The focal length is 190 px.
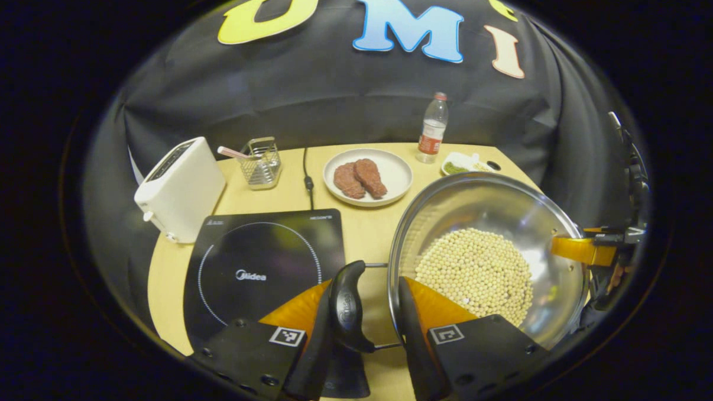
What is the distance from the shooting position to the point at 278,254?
0.260m

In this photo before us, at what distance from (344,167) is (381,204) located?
0.162m

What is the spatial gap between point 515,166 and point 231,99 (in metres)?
0.989

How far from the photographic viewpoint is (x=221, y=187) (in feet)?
1.371

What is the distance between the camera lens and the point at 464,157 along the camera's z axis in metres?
0.511

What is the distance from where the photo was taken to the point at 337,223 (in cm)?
30.9

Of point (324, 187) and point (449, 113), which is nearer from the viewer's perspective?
point (324, 187)

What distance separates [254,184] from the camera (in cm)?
41.9

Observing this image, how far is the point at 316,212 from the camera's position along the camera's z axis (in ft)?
1.072

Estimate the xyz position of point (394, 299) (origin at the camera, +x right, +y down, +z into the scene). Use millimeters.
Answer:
(25, 78, 112)

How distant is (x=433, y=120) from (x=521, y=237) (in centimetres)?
38.1

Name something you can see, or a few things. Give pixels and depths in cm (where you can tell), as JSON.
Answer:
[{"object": "wire rack", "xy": [261, 160]}, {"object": "steel pot", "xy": [506, 207], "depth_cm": 21.5}, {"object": "white toaster", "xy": [178, 187]}, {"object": "water bottle", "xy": [432, 128]}, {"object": "black induction cooktop", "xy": [263, 267], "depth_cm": 24.0}]

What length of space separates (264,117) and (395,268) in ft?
1.844

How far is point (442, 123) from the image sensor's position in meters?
0.423

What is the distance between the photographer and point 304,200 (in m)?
0.415

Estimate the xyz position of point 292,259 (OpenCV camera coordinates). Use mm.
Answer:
(-95, 99, 254)

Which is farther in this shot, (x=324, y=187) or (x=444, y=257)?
(x=324, y=187)
